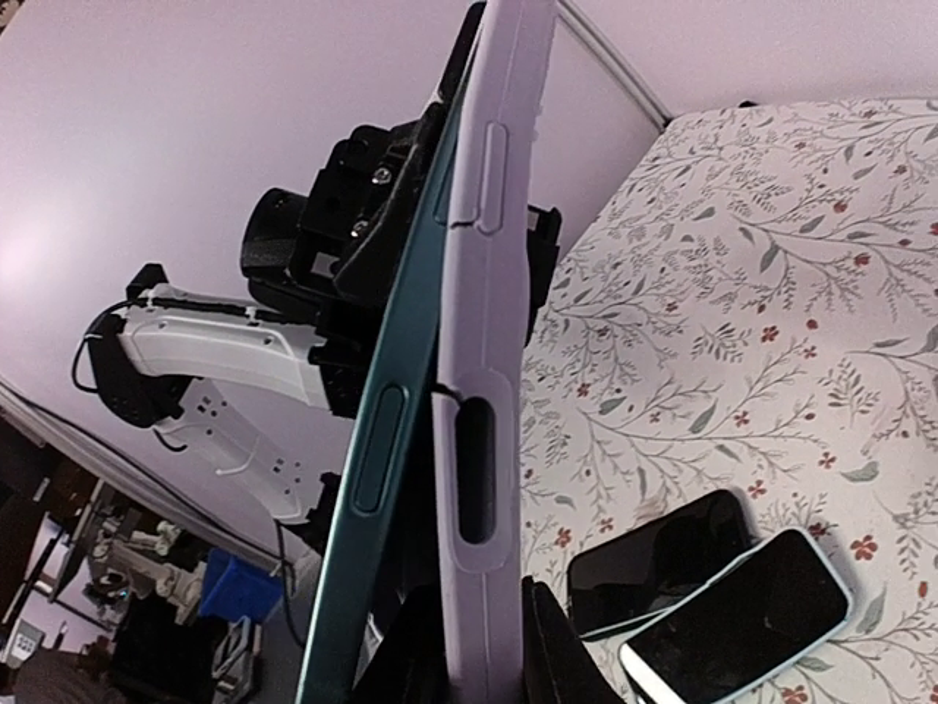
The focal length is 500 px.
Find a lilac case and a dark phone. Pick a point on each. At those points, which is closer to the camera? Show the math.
Lilac case: at (484, 321), depth ≈ 6.5 cm
Dark phone: at (777, 605), depth ≈ 22.7 cm
Comparison: 6.5 < 22.7
Closer to the camera: lilac case
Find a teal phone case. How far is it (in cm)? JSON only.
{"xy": [402, 373], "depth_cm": 7.2}
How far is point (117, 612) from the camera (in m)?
2.503
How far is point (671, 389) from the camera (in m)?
0.420
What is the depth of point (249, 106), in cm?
58.4
